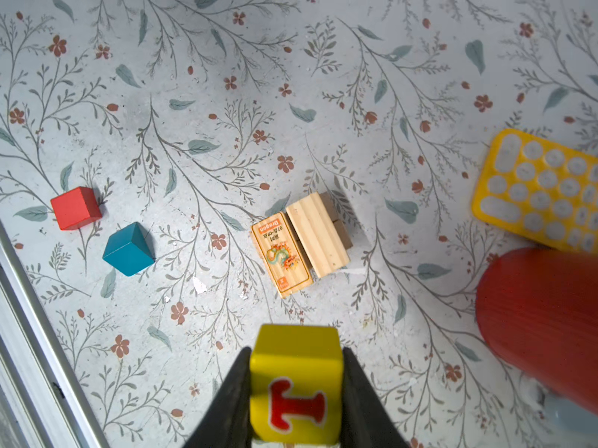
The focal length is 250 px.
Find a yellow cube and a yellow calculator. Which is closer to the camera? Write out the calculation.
Yellow cube: at (296, 357), depth ≈ 7.8 cm
Yellow calculator: at (555, 195), depth ≈ 22.6 cm
Comparison: 7.8 < 22.6
Closer: yellow cube
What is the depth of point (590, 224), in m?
0.223
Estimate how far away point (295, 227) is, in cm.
19.9
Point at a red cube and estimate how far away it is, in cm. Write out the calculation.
Location: (74, 206)
Edges: (69, 191), (82, 225)
Apparent size = √((82 - 69)² + (225 - 191)²) = 36 px
True size ≈ 3.2 cm
Depth = focal length × true size / apparent size = 250 × 3.2 / 36 = 22.2 cm
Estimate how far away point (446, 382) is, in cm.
23.6
